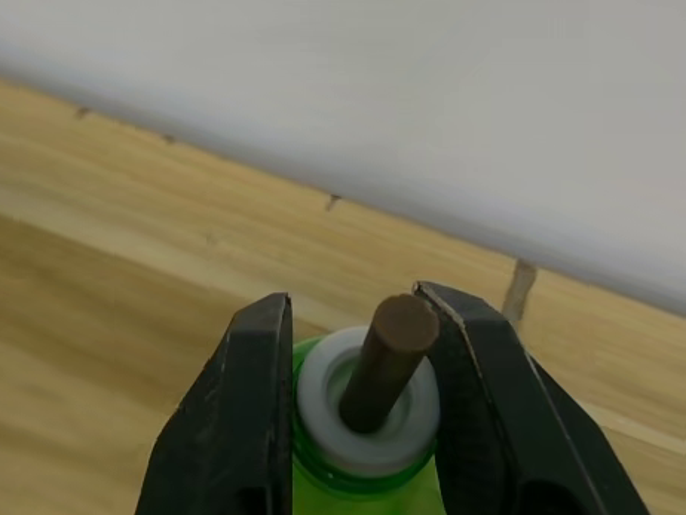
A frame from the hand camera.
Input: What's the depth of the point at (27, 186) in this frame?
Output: 19.8 cm
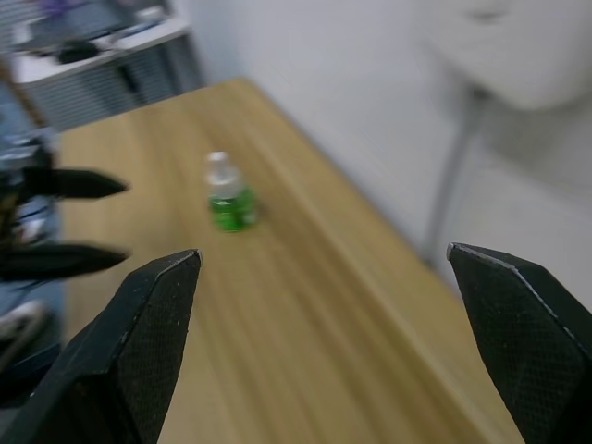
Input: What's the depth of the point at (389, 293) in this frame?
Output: 35.3 cm
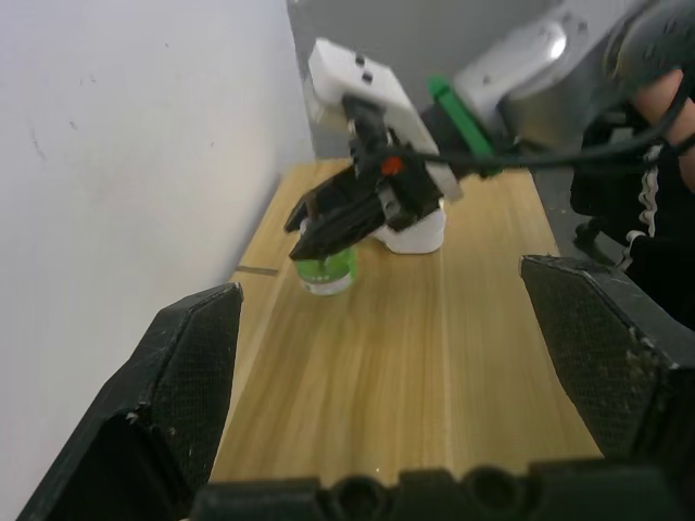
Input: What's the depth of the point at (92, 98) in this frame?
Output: 28.5 cm
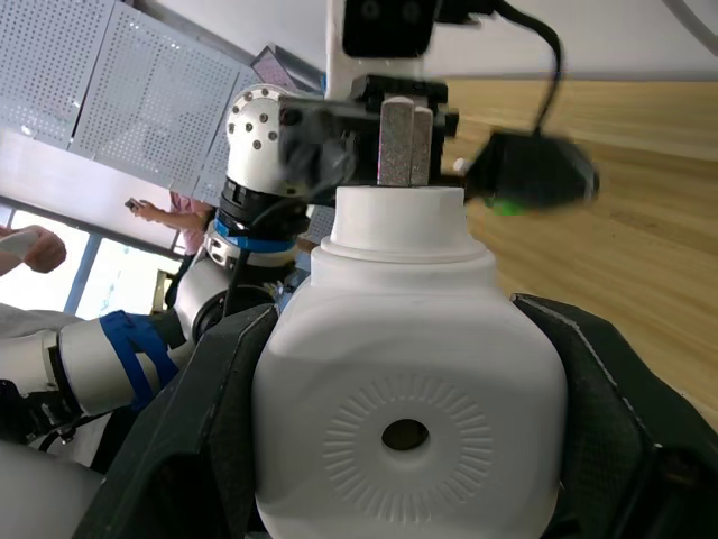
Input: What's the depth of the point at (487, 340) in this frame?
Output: 7.2 cm
